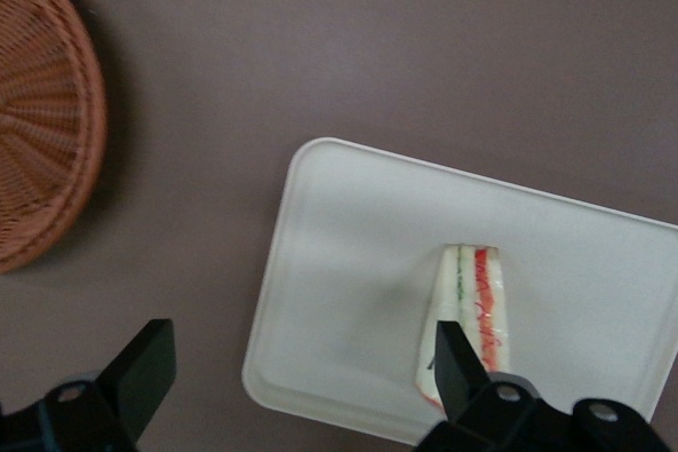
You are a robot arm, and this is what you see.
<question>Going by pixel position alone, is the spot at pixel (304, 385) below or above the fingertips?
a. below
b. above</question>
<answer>a. below</answer>
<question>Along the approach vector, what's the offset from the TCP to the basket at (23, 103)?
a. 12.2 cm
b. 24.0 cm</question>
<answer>b. 24.0 cm</answer>
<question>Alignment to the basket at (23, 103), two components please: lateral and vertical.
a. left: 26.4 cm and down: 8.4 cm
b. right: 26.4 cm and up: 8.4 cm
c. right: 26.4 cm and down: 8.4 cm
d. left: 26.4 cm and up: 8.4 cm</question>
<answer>d. left: 26.4 cm and up: 8.4 cm</answer>
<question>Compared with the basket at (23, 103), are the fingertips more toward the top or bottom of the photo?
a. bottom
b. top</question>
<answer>a. bottom</answer>
